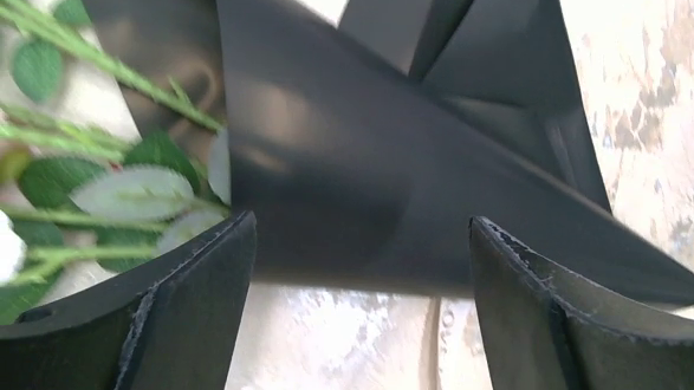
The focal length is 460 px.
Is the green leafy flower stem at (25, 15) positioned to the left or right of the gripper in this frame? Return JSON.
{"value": "left"}
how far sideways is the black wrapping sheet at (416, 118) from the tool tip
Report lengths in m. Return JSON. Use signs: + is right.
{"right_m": 0.022}
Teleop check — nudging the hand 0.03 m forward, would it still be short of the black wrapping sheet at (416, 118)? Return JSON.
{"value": true}
